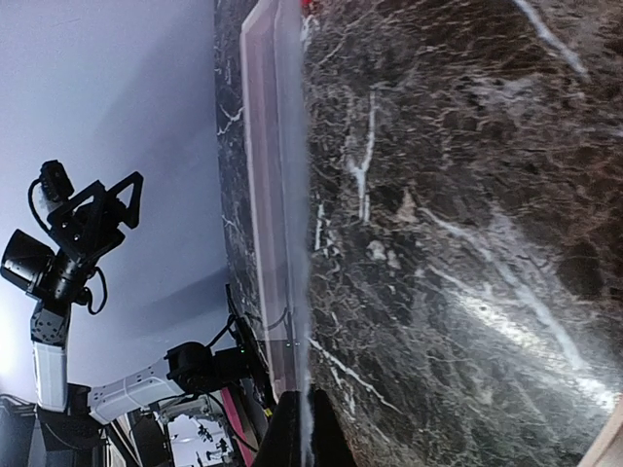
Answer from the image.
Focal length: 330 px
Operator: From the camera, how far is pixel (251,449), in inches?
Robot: 29.4 in.
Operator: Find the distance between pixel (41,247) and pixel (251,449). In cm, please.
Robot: 70.7 cm.
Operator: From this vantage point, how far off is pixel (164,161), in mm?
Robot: 602 mm.
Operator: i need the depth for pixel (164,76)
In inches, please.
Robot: 21.5 in.
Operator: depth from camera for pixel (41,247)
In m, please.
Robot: 0.352 m.
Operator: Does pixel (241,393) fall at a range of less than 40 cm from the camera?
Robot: No.
